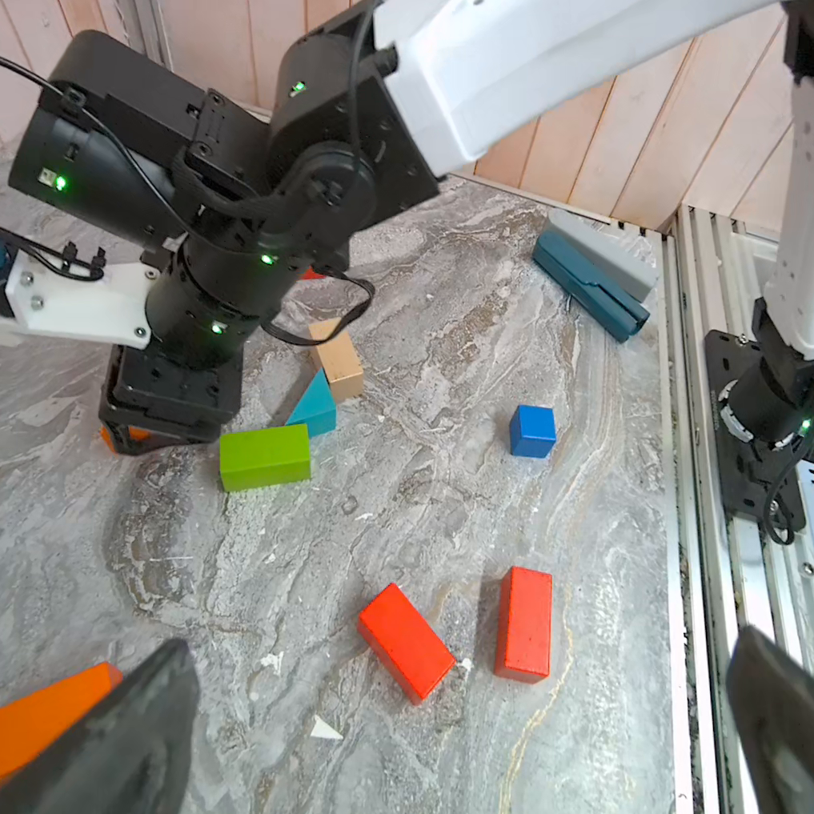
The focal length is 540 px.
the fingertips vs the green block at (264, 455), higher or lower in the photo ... lower
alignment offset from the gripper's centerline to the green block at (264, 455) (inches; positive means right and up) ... [-5.4, -5.7]
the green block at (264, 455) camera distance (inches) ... 14.7
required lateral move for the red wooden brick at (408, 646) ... left
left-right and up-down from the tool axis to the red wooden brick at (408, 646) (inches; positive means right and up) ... [-1.3, -8.2]
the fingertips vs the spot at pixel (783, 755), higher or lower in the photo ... higher
